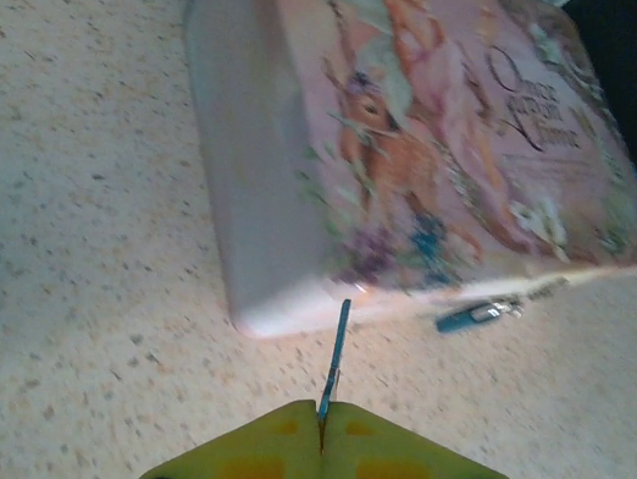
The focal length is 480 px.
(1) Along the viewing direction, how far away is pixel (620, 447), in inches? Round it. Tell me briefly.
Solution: Estimated at 13 in.
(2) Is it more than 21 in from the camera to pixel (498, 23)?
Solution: no
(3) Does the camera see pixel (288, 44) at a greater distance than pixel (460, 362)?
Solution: no
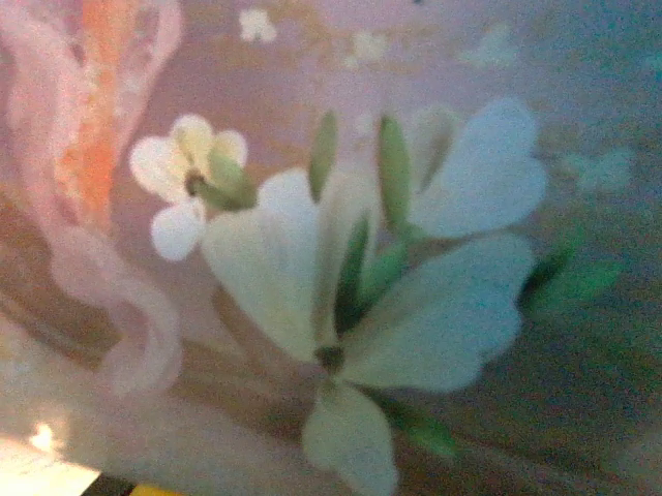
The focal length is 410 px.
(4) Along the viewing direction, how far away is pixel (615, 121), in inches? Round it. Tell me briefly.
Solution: Estimated at 3 in.
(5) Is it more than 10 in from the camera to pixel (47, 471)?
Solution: no
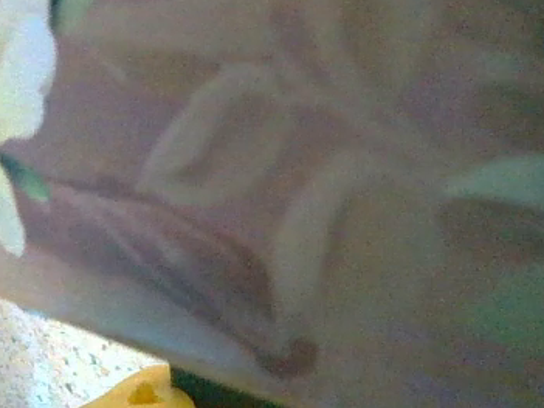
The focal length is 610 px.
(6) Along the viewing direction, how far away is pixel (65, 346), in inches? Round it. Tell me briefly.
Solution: Estimated at 9 in.
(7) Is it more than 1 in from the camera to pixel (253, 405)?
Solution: yes
